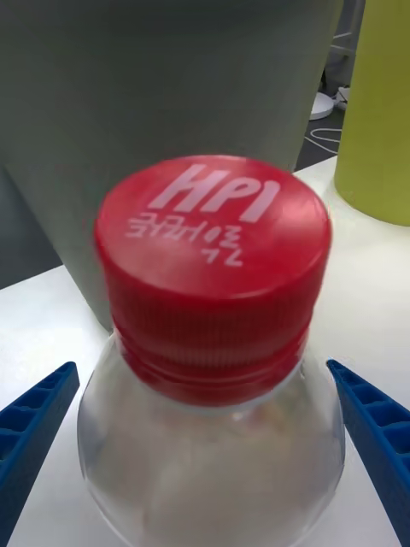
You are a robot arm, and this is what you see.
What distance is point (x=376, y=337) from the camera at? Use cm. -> 27.3 cm
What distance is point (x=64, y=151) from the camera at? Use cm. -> 13.3 cm
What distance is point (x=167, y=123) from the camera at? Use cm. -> 12.2 cm
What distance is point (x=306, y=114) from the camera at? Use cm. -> 16.5 cm
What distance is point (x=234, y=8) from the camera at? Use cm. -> 9.9 cm
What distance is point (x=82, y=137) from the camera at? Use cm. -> 12.5 cm
